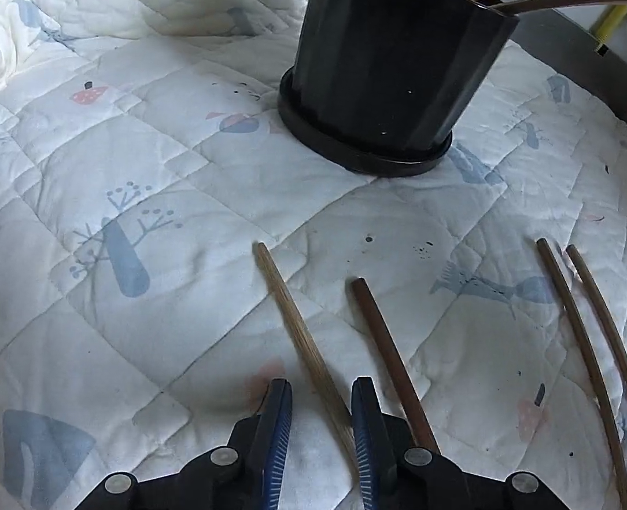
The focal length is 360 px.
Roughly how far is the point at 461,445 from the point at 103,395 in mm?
145

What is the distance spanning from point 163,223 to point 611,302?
28.9 centimetres

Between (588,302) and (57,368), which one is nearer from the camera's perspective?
(57,368)

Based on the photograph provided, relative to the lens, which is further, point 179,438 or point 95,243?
point 95,243

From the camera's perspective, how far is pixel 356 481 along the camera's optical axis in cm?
11.0

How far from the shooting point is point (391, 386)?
0.13m

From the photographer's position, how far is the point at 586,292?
18.6 centimetres

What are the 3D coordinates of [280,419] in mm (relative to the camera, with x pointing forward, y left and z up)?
(96, 10, -48)

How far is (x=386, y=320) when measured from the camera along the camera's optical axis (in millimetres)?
147

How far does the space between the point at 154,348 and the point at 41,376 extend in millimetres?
52

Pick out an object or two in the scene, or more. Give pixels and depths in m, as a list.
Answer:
- dark chopstick (388, 339): 0.140 m
- quilted cloth (89, 195): 0.151 m
- pale chopstick (298, 322): 0.139 m

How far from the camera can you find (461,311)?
0.519 ft

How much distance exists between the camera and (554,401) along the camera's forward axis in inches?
5.56

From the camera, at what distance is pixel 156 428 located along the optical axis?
106 millimetres

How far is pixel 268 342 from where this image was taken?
0.13 m

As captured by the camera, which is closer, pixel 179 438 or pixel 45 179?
pixel 179 438

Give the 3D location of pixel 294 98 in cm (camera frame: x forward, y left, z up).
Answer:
(19.4, 1.2, 9.2)

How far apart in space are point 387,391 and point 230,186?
11.7 centimetres
